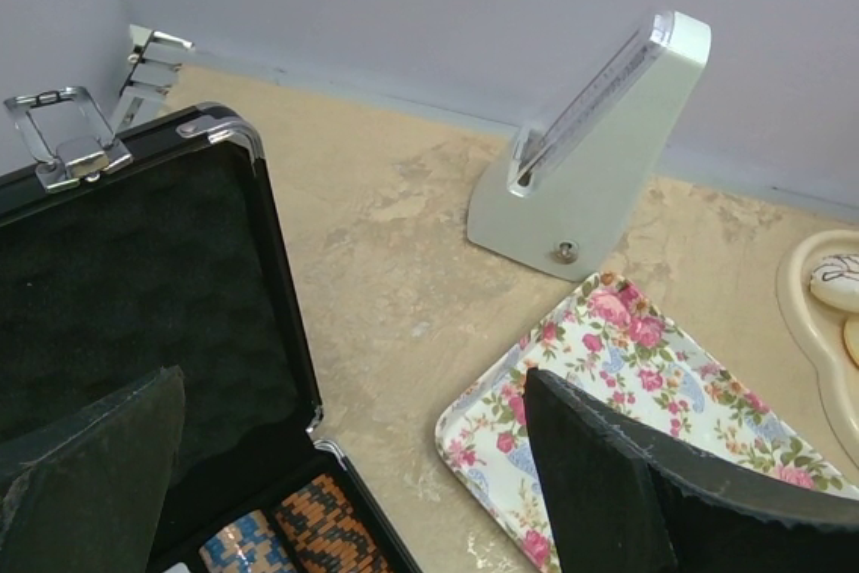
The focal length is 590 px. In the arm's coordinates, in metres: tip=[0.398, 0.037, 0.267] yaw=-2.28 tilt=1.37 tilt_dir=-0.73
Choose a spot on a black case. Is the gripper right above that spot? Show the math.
Black case: at (37, 301)
Where the gripper would land: (317, 512)
Gap right in the picture ≈ -0.111 m
Gap up in the picture ≈ 0.048 m
Picture right, in the arm's axes = (cos(yaw), sin(yaw)) = (cos(-2.28), sin(-2.28)) = (-0.651, -0.759)
Picture up, in the arm's axes = (-sin(yaw), cos(yaw)) = (0.759, -0.651)
Move = gap right · picture right + gap up · picture up = -0.111 · (-0.651, -0.759) + 0.048 · (0.759, -0.651) = (0.109, 0.053) m
New position = tip + move = (0.398, 0.037) + (0.109, 0.053) = (0.507, 0.090) m
Length of the move = √(0.109² + 0.053²) = 0.121 m
Lined up (within 0.02 m)? 0.121 ≥ 0.02, so no
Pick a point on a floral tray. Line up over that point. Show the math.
Floral tray: at (605, 339)
Where the gripper would land: (317, 512)
Gap right in the picture ≈ 0.214 m
Gap up in the picture ≈ 0.138 m
Picture right, in the arm's axes = (cos(yaw), sin(yaw)) = (cos(-2.28), sin(-2.28)) = (-0.651, -0.759)
Picture up, in the arm's axes = (-sin(yaw), cos(yaw)) = (0.759, -0.651)
Move = gap right · picture right + gap up · picture up = 0.214 · (-0.651, -0.759) + 0.138 · (0.759, -0.651) = (-0.035, -0.252) m
New position = tip + move = (0.398, 0.037) + (-0.035, -0.252) = (0.363, -0.215) m
Length of the move = √((-0.035)² + (-0.252)²) = 0.254 m
Lined up to begin with (within 0.02 m)? 0.254 ≥ 0.02, so no
